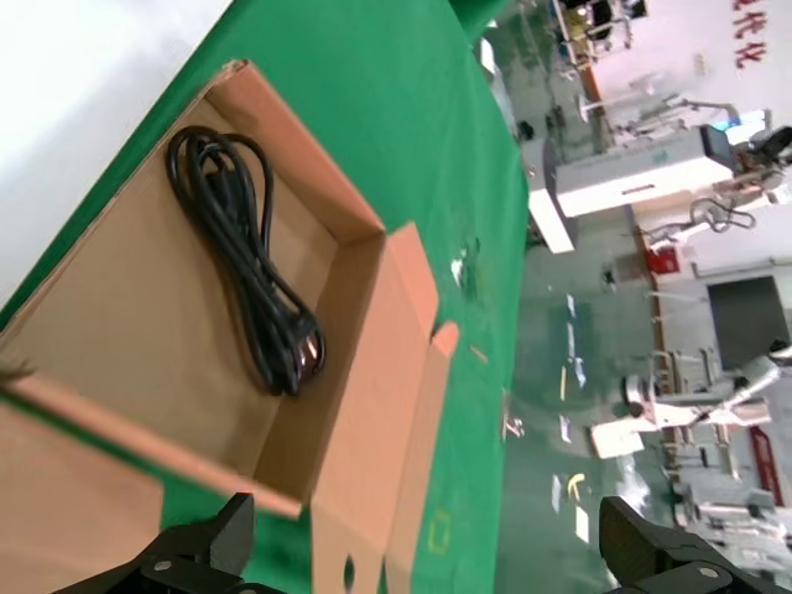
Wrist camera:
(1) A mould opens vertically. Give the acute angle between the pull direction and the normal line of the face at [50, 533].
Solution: Approx. 20°.
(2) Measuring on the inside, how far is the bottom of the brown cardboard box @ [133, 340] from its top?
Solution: Approx. 5 centimetres.
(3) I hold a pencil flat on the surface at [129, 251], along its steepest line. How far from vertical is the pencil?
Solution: Approx. 86°.
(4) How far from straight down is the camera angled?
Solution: Approx. 57°.
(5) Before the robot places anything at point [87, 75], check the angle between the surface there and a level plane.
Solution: Approx. 1°.
